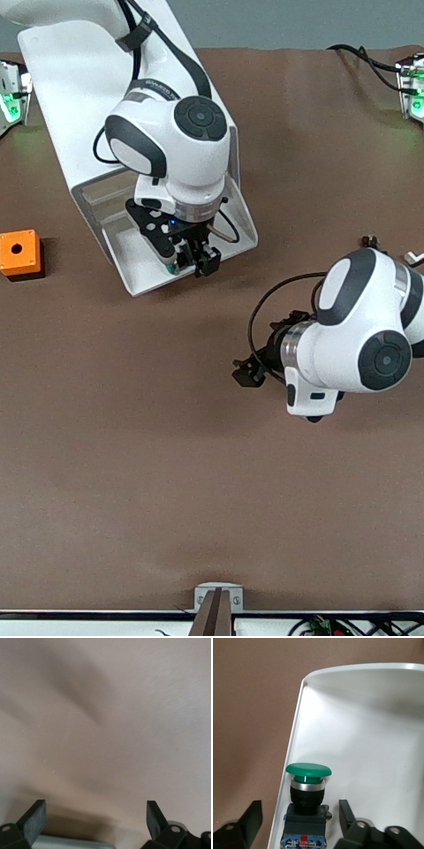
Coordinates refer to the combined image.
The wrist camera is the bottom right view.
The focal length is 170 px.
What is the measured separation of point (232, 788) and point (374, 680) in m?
0.23

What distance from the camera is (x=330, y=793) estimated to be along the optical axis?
0.20 m

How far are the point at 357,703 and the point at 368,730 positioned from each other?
0.03m

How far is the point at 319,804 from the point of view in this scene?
0.497 ft

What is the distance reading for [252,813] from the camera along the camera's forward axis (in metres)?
0.13

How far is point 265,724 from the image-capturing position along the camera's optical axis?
24.7cm

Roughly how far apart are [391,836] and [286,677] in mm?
232

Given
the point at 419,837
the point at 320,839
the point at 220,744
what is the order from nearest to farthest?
the point at 320,839, the point at 419,837, the point at 220,744

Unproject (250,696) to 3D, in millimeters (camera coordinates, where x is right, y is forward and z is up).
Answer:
(-101, 247, 70)

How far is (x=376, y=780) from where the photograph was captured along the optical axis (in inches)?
7.80

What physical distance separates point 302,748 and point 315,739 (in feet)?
0.06

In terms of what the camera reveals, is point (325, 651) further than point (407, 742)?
Yes

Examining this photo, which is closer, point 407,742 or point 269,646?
point 407,742

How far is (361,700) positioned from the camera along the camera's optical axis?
0.18 metres

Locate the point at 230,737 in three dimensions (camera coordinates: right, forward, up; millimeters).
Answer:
(-129, 244, 9)

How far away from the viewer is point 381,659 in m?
0.26

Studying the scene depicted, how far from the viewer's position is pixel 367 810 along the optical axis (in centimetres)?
19.8
